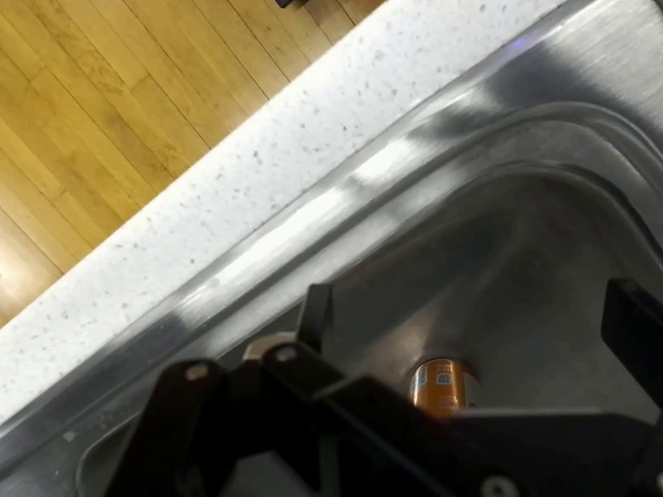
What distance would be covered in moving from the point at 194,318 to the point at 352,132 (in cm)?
11.7

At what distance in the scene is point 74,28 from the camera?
1.121 meters

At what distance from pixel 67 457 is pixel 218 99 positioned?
0.931 meters

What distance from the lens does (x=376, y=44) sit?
0.200m

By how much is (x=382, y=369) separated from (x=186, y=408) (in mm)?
175

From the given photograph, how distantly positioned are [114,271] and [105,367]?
0.052m

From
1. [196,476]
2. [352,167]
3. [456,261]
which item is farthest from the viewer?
[456,261]

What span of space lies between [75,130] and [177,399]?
4.147ft

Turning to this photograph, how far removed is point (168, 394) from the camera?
0.104 m

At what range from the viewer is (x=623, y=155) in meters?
0.194

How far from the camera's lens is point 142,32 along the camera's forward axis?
109.4 centimetres

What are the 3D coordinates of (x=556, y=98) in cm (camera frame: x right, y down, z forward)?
(8.7, -5.8, 19.0)

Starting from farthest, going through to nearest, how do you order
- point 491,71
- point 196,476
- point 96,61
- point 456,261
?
point 96,61 → point 456,261 → point 491,71 → point 196,476

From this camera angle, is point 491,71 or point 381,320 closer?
point 491,71

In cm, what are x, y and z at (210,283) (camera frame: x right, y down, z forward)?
(-5.6, 1.6, 24.3)

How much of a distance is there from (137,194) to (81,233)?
19.5 centimetres

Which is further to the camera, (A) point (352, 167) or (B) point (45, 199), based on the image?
(B) point (45, 199)

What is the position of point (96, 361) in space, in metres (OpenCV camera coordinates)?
(-0.118, 0.057, 0.266)

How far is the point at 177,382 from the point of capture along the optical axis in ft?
0.354

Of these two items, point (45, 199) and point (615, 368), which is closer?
point (615, 368)

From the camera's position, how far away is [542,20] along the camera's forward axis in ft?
0.614

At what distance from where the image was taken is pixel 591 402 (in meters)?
0.248

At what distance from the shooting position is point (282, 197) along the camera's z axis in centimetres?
22.7
